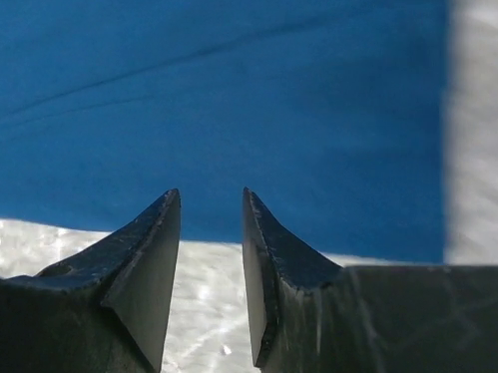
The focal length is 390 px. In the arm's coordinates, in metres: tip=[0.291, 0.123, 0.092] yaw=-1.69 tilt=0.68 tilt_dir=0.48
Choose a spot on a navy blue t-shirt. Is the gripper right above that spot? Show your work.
Navy blue t-shirt: at (195, 84)
Where the gripper would land: (276, 141)
Offset right in the image ≈ -0.049 m
Offset up in the image ≈ 0.029 m
Image right, in the arm's axes = (cos(yaw), sin(yaw)) = (cos(-1.69), sin(-1.69)) = (-0.119, -0.993)
Image up, in the arm's axes = (-sin(yaw), cos(yaw)) = (0.993, -0.119)
Move = offset right × image right + offset up × image up = -0.049 × (-0.119, -0.993) + 0.029 × (0.993, -0.119) = (0.035, 0.045) m
Target = tip + move = (0.291, 0.123) + (0.035, 0.045) = (0.326, 0.168) m
Length of the move = √(0.035² + 0.045²) = 0.057 m
Lined up (within 0.02 m)? 0.057 ≥ 0.02, so no
